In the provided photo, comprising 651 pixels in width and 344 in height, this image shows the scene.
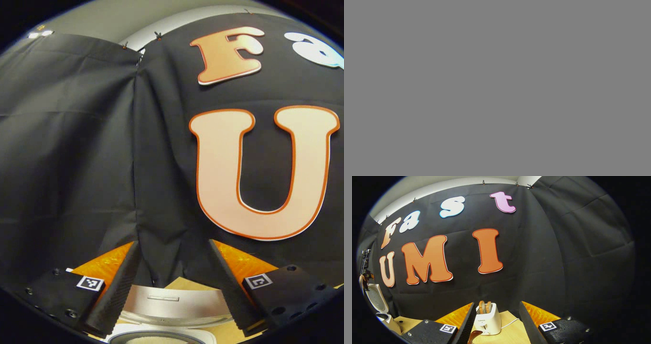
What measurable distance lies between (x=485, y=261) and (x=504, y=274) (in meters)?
0.159

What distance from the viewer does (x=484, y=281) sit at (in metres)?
0.555

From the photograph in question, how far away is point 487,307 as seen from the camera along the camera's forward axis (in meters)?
0.417

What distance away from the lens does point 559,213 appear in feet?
1.736

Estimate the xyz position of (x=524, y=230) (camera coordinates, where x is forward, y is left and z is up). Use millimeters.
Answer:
(666, -178, 254)

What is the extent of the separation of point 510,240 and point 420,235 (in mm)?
621

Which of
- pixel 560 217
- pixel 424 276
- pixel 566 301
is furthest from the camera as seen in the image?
pixel 560 217

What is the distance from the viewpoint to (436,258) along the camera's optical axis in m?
0.445

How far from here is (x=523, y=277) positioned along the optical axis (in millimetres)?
632

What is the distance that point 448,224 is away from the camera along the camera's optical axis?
49.5 centimetres

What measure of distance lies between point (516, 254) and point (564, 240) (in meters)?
0.366

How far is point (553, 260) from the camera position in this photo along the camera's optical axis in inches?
21.13

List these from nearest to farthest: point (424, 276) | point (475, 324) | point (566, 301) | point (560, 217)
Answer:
point (475, 324)
point (424, 276)
point (566, 301)
point (560, 217)

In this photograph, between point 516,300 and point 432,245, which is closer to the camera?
point 432,245

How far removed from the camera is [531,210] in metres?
0.658

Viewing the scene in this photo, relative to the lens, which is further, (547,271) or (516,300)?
(516,300)

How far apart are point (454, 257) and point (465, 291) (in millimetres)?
241

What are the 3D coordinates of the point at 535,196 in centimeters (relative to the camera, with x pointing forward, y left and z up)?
(70.0, -36.5, 74.0)

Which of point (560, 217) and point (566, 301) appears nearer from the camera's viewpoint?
point (566, 301)

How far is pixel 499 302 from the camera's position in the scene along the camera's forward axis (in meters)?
0.598

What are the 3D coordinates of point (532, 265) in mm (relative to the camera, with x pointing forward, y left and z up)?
(610, -209, -41)

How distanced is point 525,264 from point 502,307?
39.1cm

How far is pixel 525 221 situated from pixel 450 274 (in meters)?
0.681
